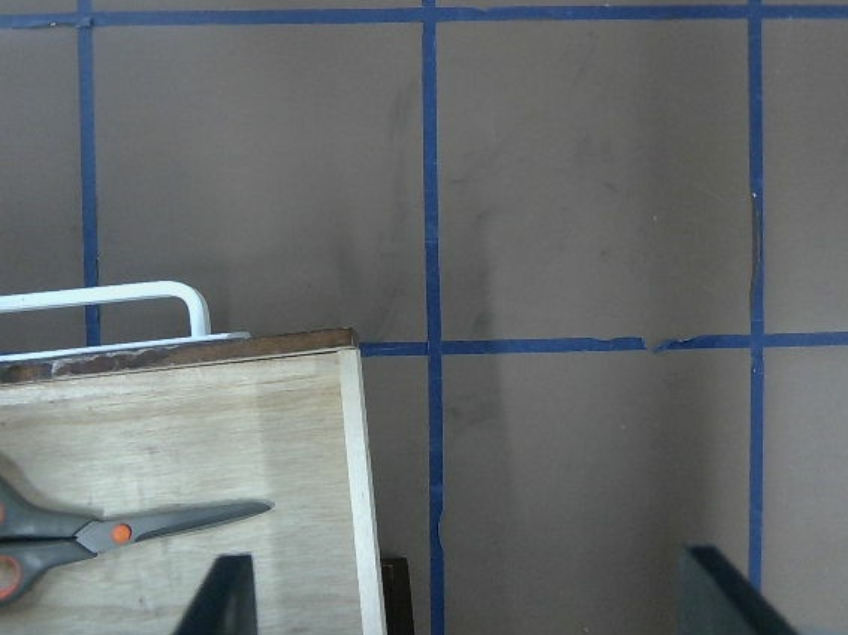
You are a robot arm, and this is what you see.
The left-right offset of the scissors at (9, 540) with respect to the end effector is 23 cm left.
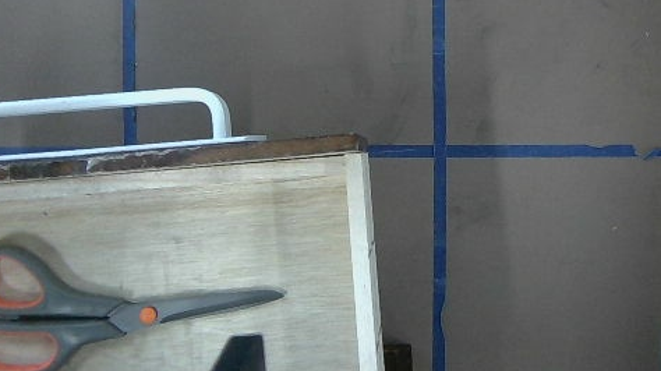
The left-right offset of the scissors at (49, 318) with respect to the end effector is 23 cm left.
